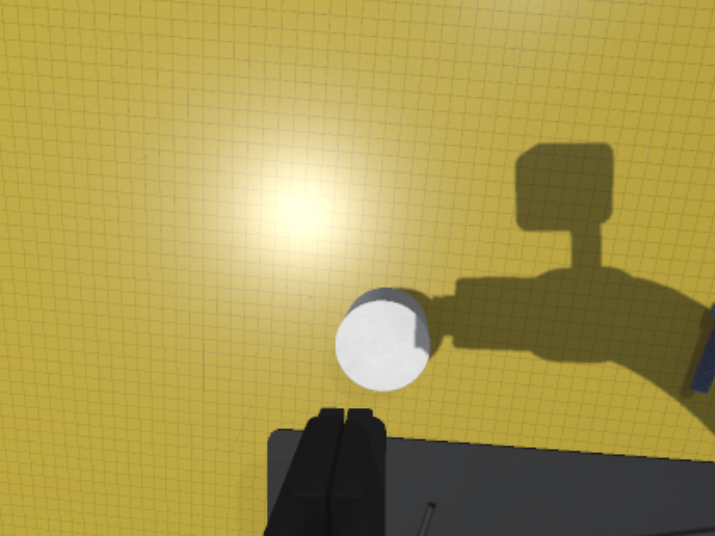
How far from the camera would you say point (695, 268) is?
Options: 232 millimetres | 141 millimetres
232 millimetres

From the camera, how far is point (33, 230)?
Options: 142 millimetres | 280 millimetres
280 millimetres

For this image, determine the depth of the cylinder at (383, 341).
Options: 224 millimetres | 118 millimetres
224 millimetres

